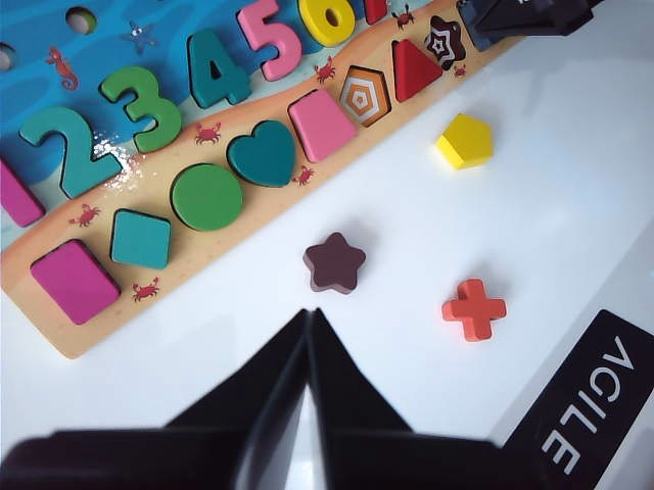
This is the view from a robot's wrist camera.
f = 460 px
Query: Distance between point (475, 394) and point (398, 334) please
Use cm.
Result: About 5.4 cm
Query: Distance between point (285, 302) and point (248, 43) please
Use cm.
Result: About 14.6 cm
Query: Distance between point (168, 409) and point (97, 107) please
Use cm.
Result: About 15.2 cm
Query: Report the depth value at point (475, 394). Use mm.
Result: About 261 mm
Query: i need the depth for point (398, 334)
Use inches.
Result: About 10.3 in
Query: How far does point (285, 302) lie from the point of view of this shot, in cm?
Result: About 25.6 cm
